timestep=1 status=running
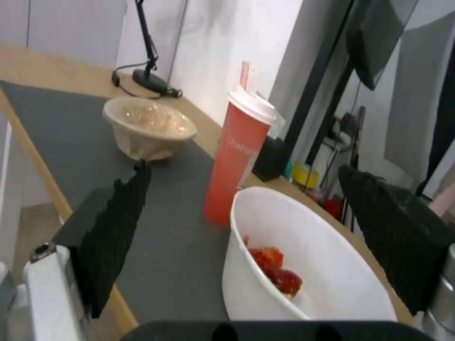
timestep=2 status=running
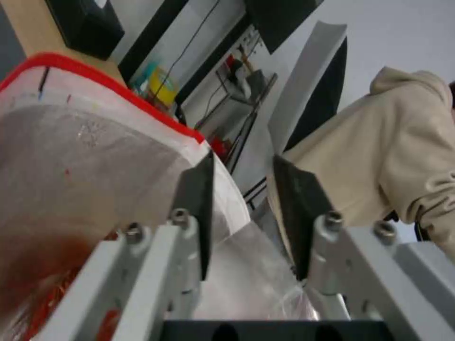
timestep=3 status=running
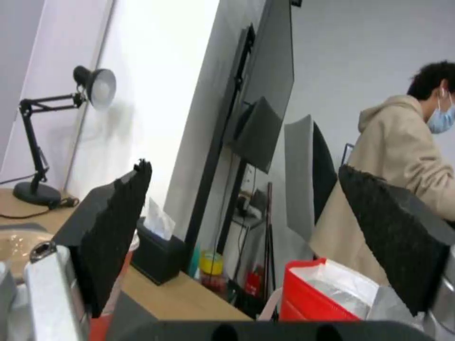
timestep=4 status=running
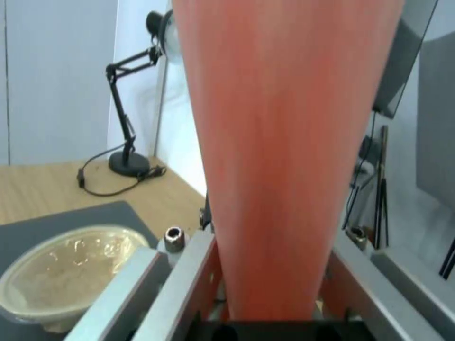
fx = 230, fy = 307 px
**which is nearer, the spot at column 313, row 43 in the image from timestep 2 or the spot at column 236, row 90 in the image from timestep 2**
The spot at column 313, row 43 in the image from timestep 2

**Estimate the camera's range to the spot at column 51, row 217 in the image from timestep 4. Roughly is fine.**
503 mm

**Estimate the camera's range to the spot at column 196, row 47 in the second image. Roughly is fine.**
1200 mm

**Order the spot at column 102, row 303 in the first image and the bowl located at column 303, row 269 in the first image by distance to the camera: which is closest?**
The spot at column 102, row 303 in the first image

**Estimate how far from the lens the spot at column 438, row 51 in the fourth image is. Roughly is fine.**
1185 mm

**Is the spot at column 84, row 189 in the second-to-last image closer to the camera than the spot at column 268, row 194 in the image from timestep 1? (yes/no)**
No

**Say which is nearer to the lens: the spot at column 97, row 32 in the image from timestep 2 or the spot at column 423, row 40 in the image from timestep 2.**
The spot at column 97, row 32 in the image from timestep 2

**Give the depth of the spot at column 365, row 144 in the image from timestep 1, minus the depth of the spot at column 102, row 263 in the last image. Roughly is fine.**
2028 mm

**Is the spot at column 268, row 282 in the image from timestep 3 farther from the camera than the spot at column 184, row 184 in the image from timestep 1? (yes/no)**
Yes

